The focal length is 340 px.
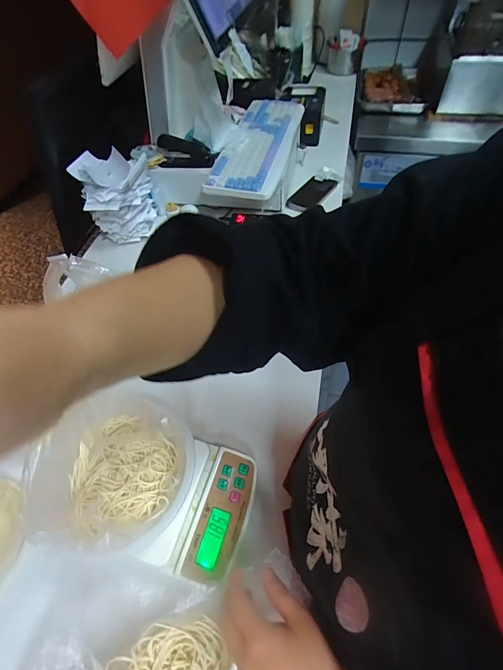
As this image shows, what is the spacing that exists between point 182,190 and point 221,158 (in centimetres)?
11.6

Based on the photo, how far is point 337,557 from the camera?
0.921ft

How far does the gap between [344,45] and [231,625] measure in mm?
1667

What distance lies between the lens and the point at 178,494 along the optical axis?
395 millimetres

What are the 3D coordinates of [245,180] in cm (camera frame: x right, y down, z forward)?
(-1.2, -32.3, 71.7)

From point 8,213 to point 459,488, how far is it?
2.827 metres

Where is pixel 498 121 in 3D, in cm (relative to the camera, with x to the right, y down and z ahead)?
(77.3, -67.1, 107.9)

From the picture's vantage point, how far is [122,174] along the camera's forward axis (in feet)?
2.354

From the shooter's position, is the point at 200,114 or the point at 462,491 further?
the point at 200,114

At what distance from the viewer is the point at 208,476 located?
1.513ft

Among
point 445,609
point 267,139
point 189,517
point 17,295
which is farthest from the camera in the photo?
point 17,295

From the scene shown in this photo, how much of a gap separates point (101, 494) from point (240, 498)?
6.70 inches

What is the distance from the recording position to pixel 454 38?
117.4 cm

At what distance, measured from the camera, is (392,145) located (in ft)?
3.686

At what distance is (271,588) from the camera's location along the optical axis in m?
0.316

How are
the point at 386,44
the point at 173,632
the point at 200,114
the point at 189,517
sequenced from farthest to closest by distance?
the point at 386,44, the point at 200,114, the point at 189,517, the point at 173,632

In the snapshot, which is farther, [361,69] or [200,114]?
[361,69]

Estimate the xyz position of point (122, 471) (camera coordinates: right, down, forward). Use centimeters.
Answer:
(-15.6, 16.5, 41.5)

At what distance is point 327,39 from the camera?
1209 mm

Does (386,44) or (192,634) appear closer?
(192,634)

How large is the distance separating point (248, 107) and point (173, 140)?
27.3 cm

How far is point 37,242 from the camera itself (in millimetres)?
2091

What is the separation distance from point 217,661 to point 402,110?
4.846 ft
